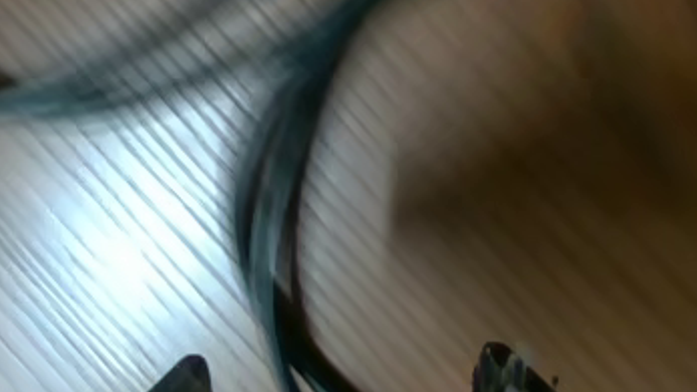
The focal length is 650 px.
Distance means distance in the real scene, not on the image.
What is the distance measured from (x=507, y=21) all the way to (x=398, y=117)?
2.7 centimetres

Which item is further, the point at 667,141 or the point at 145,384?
the point at 145,384

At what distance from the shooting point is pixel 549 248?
0.13 meters

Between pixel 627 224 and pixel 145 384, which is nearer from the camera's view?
pixel 627 224

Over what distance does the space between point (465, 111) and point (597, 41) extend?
0.03 meters

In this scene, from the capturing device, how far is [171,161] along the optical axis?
0.14 meters

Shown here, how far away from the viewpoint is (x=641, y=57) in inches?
4.65

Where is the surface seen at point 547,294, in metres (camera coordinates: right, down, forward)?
(0.040, 0.020, 0.133)

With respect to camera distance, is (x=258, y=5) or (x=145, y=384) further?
(x=145, y=384)

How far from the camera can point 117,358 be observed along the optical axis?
6.08 inches

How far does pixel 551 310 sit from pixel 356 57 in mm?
64

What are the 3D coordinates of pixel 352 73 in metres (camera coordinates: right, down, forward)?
(0.001, -0.024, 0.127)

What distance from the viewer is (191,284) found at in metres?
0.14

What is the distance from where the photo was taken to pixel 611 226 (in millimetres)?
127

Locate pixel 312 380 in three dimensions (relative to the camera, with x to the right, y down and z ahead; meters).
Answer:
(-0.008, 0.041, 0.148)

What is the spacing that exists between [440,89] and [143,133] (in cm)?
6.3

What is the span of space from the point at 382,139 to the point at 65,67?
6.9 cm

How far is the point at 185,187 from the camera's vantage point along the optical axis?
0.14 metres

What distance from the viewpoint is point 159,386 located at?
83 mm

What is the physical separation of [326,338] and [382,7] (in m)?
0.07

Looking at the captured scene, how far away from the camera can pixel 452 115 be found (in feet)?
0.41
